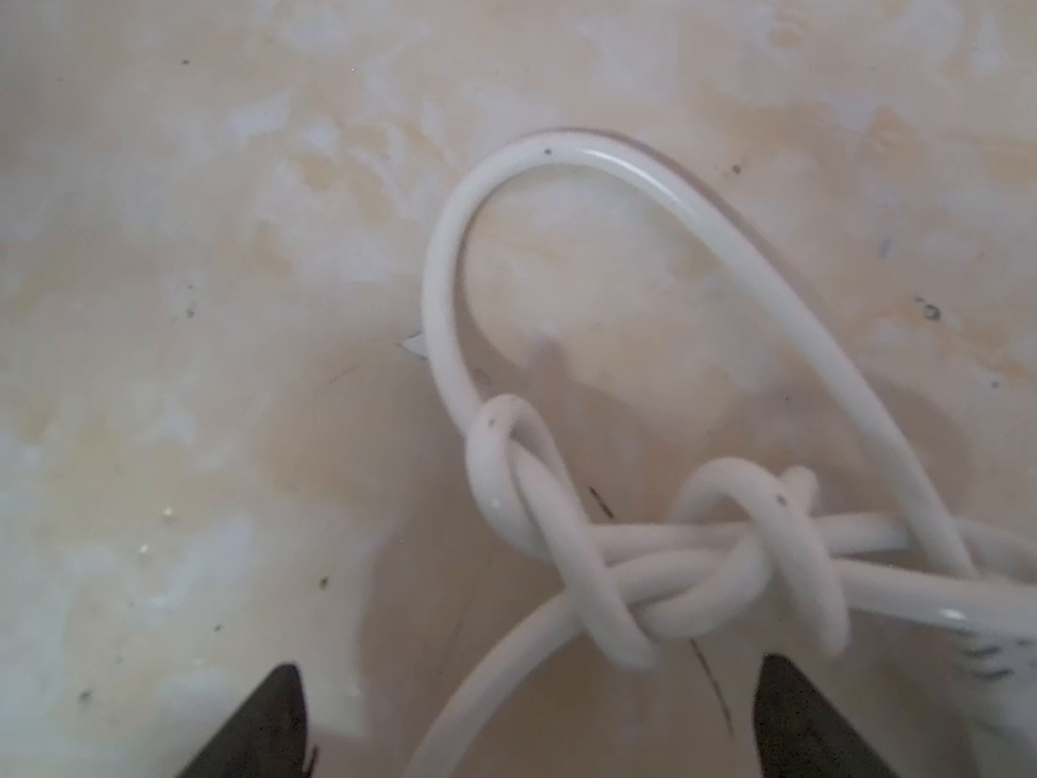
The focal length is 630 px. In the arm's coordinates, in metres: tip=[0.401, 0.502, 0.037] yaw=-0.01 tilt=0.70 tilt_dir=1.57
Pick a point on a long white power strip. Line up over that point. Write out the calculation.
Long white power strip: pixel (667, 579)
Going straight down, the gripper lands at: (518, 670)
Error right in the picture ≈ 0.023 m
Error up in the picture ≈ 0.017 m
Picture right, in the arm's axes = (cos(yaw), sin(yaw)) = (cos(-0.01), sin(-0.01)) = (1.000, -0.010)
Picture up, in the arm's axes = (-sin(yaw), cos(yaw)) = (0.010, 1.000)
Move = error right * picture right + error up * picture up = 0.023 * (1.000, -0.010) + 0.017 * (0.010, 1.000) = (0.023, 0.017) m
Goal = tip + move = (0.401, 0.502) + (0.023, 0.017) = (0.424, 0.519) m
Distance to move = sqrt(0.023^2 + 0.017^2) = 0.029 m
Lined up already (within 0.02 m)? 0.029 >= 0.02, so no
